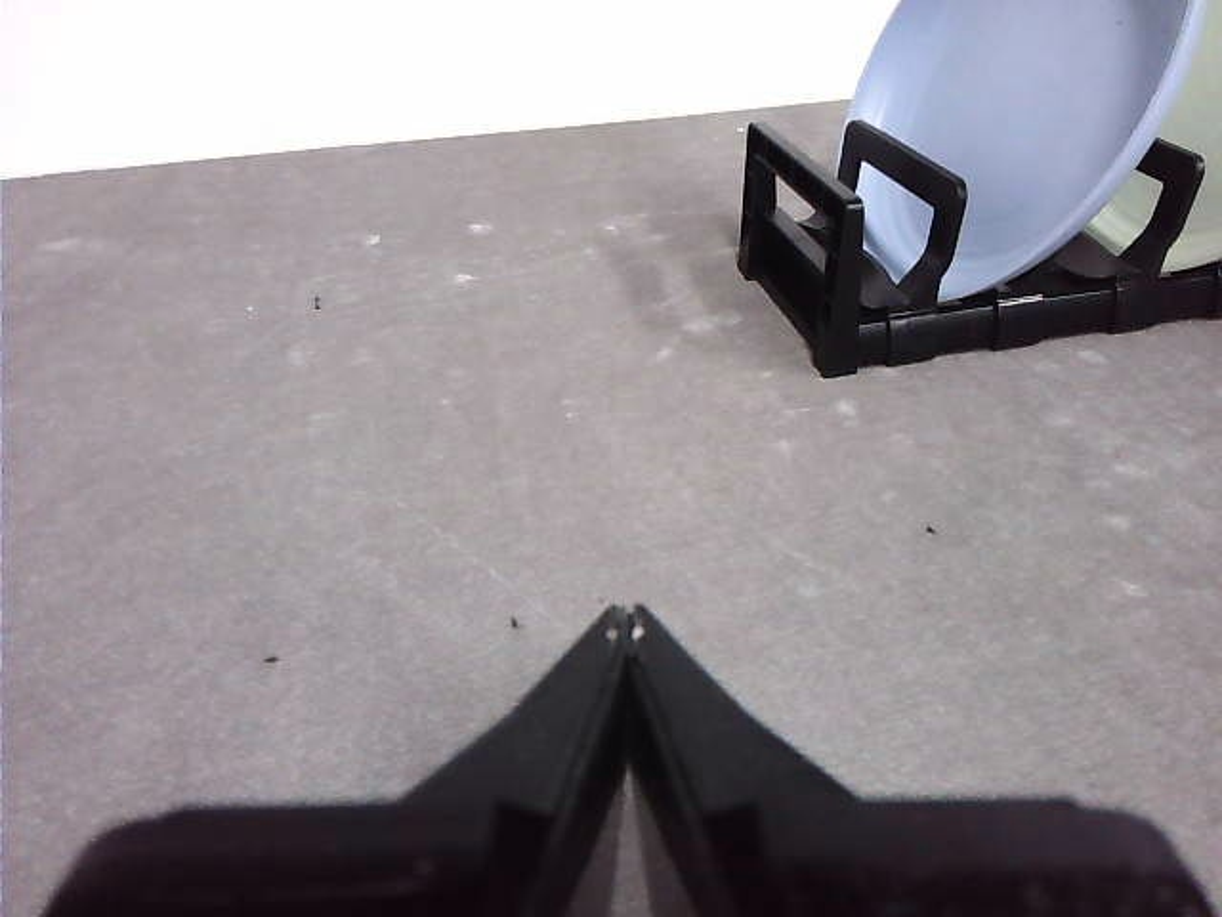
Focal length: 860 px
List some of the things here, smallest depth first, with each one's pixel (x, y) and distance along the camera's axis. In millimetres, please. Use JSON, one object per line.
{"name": "black dish rack", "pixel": [923, 176], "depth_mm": 377}
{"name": "light blue plate", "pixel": [1043, 107], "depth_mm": 380}

